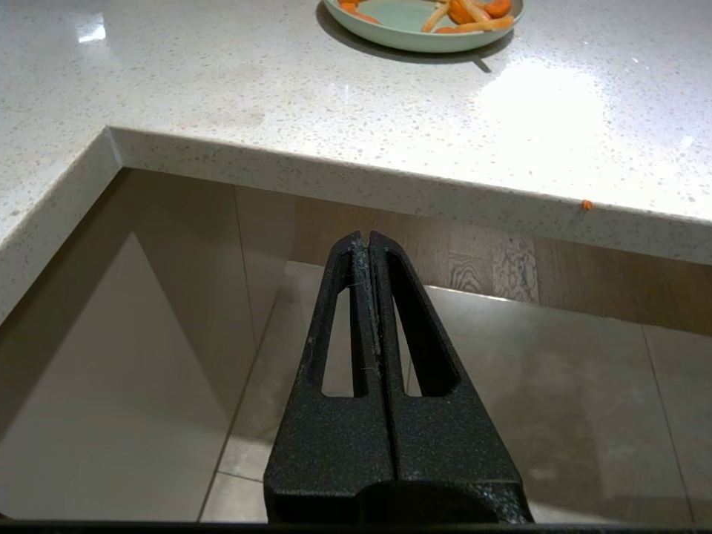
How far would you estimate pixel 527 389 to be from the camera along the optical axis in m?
1.204

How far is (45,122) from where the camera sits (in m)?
0.325

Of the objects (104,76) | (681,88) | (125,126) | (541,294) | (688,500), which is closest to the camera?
(125,126)

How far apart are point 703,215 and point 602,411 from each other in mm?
1015

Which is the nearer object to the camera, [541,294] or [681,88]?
[681,88]

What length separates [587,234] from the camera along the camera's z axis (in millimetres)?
337

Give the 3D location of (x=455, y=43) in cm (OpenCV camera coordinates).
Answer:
(8.3, -18.9, 41.6)

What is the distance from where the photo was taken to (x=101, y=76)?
0.371 metres

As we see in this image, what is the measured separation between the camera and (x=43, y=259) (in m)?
0.286

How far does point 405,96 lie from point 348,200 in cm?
10.5

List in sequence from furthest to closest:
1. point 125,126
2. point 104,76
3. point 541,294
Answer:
point 541,294
point 104,76
point 125,126

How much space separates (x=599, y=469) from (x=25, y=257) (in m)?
1.184

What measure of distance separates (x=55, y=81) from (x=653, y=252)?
1.502 feet

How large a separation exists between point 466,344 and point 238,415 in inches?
23.69

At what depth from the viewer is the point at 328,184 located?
1.102ft

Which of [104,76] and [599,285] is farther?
[599,285]

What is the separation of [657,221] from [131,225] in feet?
1.334

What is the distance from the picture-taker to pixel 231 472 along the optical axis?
39.25 inches

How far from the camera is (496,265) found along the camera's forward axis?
4.851 feet

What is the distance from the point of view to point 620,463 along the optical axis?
110.1 centimetres

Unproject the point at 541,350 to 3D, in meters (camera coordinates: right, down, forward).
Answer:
(0.481, 0.219, 1.287)

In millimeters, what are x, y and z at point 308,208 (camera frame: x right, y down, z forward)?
(-156, -186, 1557)

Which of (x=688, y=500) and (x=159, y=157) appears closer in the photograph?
(x=159, y=157)
